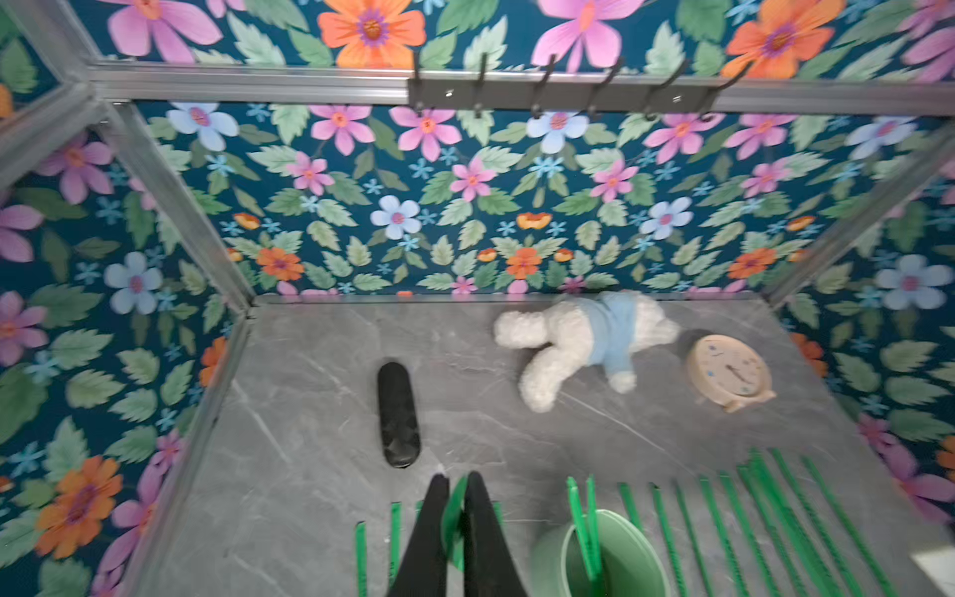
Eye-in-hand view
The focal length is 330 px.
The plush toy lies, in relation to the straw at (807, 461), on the left side of it in the image.
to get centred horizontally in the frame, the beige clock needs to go left.
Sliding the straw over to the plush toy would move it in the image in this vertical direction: up.
